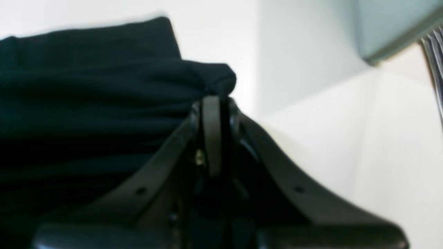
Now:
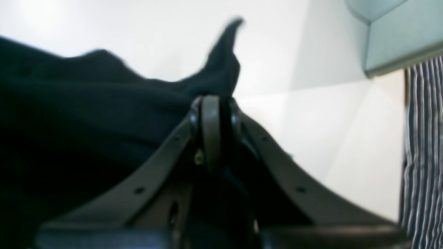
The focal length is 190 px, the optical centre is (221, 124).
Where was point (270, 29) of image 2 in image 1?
[214, 45]
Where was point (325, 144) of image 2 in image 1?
[331, 178]
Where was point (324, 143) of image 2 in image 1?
[329, 178]
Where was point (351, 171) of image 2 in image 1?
[381, 207]
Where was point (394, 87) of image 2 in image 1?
[410, 68]
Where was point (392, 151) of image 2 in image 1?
[437, 158]
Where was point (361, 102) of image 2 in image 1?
[369, 102]
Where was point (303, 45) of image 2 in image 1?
[264, 52]
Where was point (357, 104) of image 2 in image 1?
[364, 107]
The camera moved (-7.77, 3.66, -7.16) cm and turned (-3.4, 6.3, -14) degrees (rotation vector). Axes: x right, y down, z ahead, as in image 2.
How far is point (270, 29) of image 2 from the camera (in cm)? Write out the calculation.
Same point in image 1: (214, 45)
Lens distortion: small
With the camera's turn undone = (214, 45) rotated by (3.4, -6.3, 14) degrees = (214, 29)
Shift in x = 214 - 270 = -56 px
Pixels from centre = 214 - 221 = -7 px
Depth = (focal length * move right - pixels from centre * move ahead) / shift = (190 * (-7.77) - (-7) * (-7.16)) / (-56) = (-1476.3 - 50.12) / (-56) = -1526.42 / (-56) = 27.3 cm
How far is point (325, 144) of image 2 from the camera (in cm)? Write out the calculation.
Same point in image 1: (331, 178)
Lens distortion: small
With the camera's turn undone = (331, 178) rotated by (3.4, -6.3, 14) degrees = (290, 184)
Shift in y = 184 - 144 = 40 px
Pixels from centre = 184 - 124 = 60 px
Depth = (focal length * move down - pixels from centre * move ahead) / shift = (190 * 3.66 - 60 * (-7.16)) / 40 = (695.4 - (-429.6)) / 40 = 1125 / 40 = 28.1 cm
